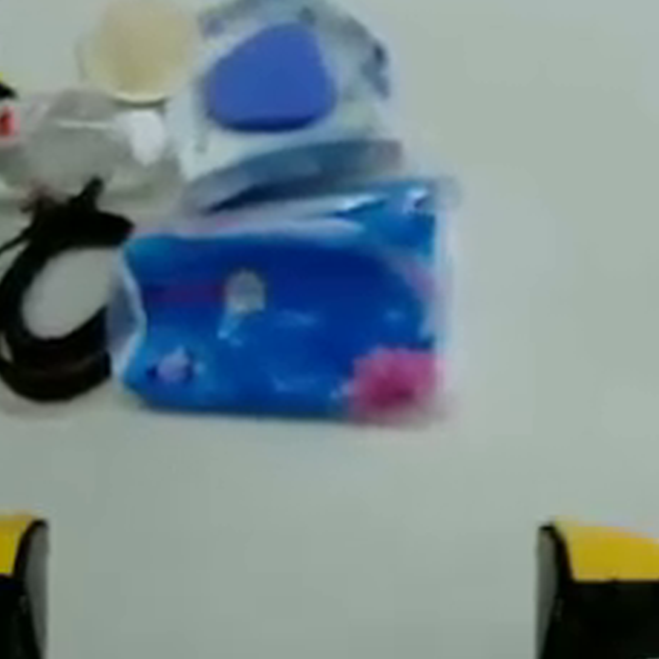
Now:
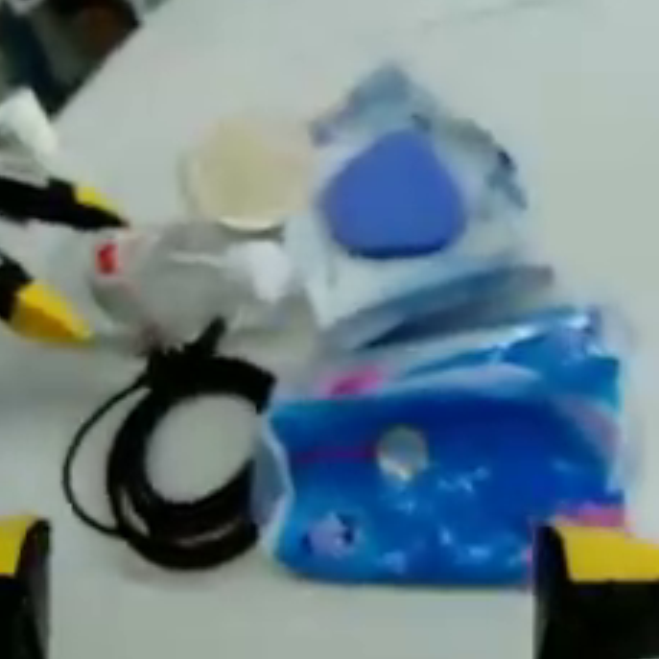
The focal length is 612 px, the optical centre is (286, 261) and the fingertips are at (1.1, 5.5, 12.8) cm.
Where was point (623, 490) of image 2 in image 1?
[434, 336]
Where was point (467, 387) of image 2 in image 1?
[302, 235]
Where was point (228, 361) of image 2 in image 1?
[103, 214]
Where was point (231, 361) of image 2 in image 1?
[105, 214]
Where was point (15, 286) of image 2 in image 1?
out of view
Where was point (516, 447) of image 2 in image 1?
[344, 295]
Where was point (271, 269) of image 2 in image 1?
[149, 134]
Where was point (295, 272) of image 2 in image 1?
[170, 139]
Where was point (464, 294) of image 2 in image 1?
[318, 165]
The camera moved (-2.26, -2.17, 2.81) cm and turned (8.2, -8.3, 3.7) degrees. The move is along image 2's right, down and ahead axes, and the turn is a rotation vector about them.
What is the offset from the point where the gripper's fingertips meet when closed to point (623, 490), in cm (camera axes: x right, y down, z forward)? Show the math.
In image 1: (434, 336)
Lens distortion: too large to triangulate
Estimated depth ≈ 16.1 cm
Right of the camera ≈ 10.5 cm
Down from the camera ≈ 7.2 cm
From the fingertips = (right, down, depth) - fingertips = (10.5, 7.2, 16.1) - (1.1, 5.5, 12.8) = (9.4, 1.7, 3.3) cm
Between the fingers? no
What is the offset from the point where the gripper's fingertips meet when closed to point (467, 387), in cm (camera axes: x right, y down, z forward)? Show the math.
In image 1: (302, 235)
Lens distortion: too large to triangulate
Estimated depth ≈ 20.3 cm
Right of the camera ≈ 6.3 cm
Down from the camera ≈ 4.4 cm
From the fingertips = (right, down, depth) - fingertips = (6.3, 4.4, 20.3) - (1.1, 5.5, 12.8) = (5.2, -1.1, 7.5) cm
Between the fingers? no
